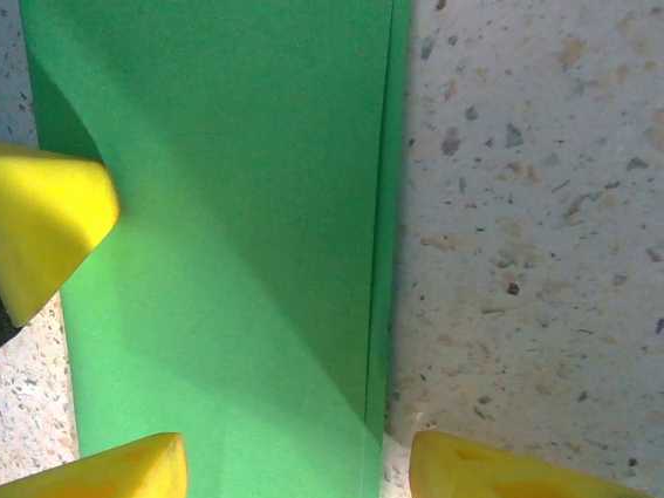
Should the hand be moved left or right to match up with the green paper at (227, 311)?
Left!

How far is the green paper at (227, 311) from where the picture was taken? [inches] A rough figure will do.
It's roughly 4 inches from the lens.

